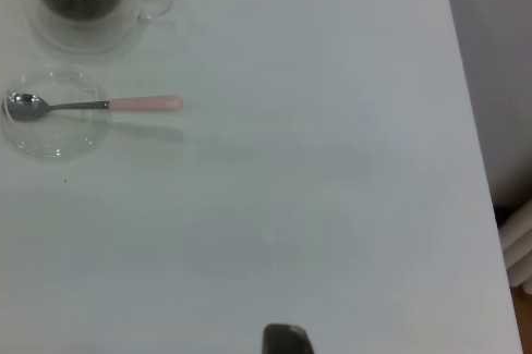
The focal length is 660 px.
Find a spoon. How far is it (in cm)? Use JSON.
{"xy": [26, 107], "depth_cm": 54.2}
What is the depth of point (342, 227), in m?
0.511
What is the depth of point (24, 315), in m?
0.462
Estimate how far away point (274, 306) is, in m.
0.477
